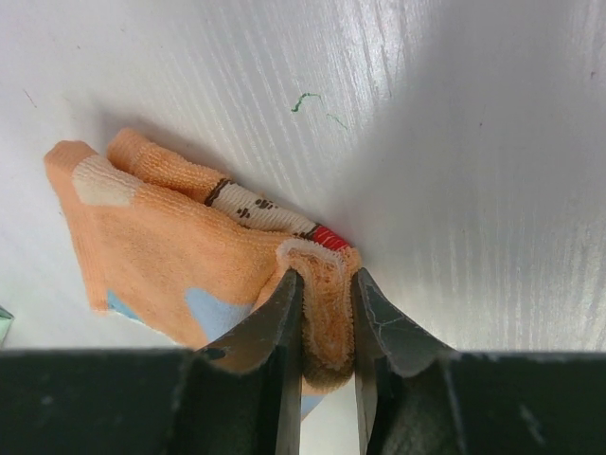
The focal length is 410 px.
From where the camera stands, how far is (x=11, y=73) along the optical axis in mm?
167

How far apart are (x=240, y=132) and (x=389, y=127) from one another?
0.168ft

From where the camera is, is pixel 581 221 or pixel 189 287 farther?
pixel 189 287

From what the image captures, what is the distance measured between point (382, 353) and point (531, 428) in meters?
0.045

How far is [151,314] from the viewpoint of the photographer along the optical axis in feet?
0.693

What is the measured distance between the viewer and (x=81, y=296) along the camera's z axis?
28.7cm

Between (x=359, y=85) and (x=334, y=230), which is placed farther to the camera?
(x=334, y=230)

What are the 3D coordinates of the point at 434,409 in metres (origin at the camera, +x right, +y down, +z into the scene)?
(0.012, 0.016, 0.035)

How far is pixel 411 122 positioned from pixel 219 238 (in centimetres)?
7.5

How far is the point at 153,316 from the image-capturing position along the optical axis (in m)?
0.212

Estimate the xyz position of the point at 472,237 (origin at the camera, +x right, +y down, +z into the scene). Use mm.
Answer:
(54, 3, 126)

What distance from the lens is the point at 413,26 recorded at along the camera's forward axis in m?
0.096

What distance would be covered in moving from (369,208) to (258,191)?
0.043m

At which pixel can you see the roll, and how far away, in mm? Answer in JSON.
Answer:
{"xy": [327, 284], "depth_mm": 131}

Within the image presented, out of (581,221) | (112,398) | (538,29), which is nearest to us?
(112,398)

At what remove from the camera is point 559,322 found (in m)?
0.133

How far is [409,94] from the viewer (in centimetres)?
10.6

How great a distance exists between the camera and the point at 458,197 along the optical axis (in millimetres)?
119
